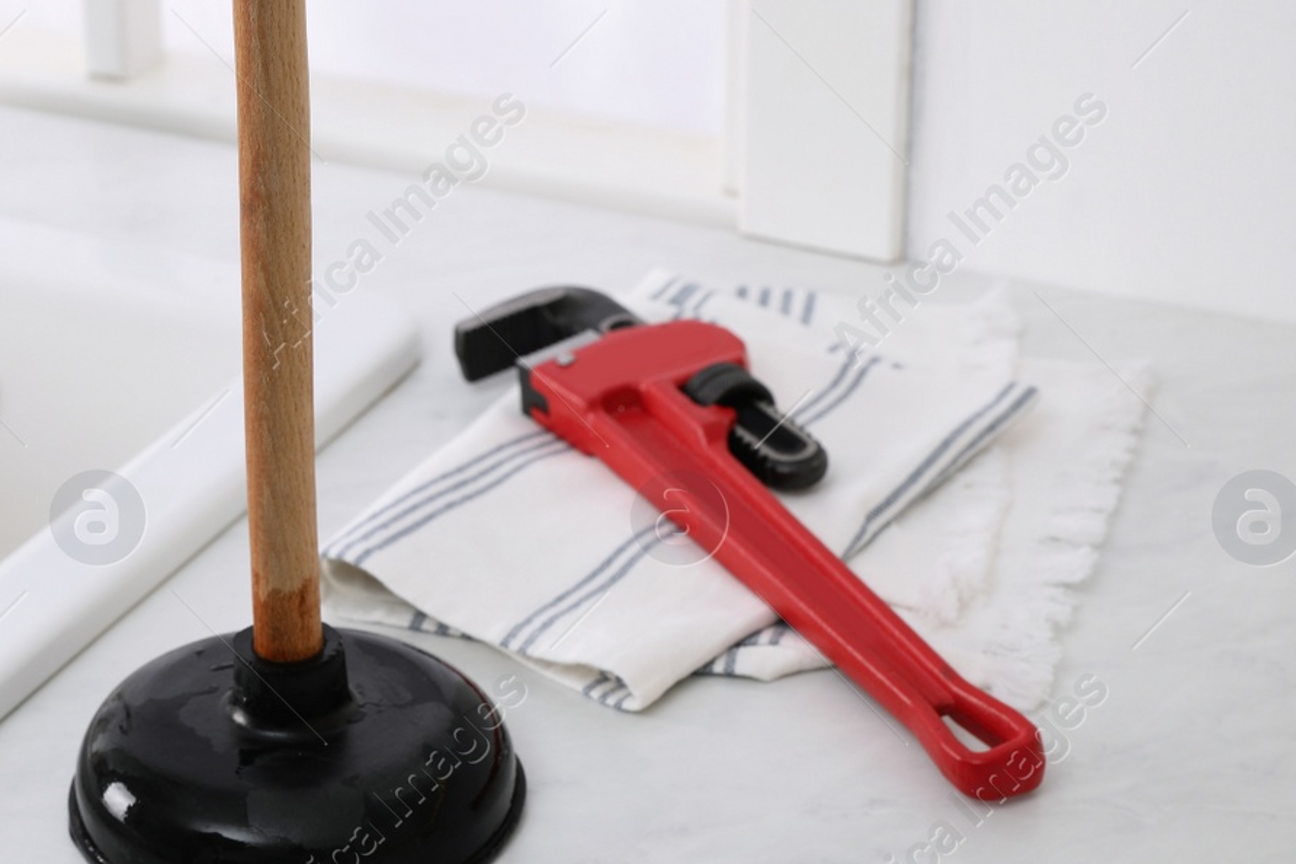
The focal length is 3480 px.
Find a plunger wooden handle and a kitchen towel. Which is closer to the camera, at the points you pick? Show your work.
Plunger wooden handle: pixel (269, 173), depth: about 99.4 cm
Kitchen towel: pixel (876, 510), depth: about 123.6 cm
Compare the depths: 99.4 < 123.6
Closer to the camera: plunger wooden handle
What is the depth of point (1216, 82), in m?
1.380
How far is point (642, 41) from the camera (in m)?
1.926
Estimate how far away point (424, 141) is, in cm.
156.5
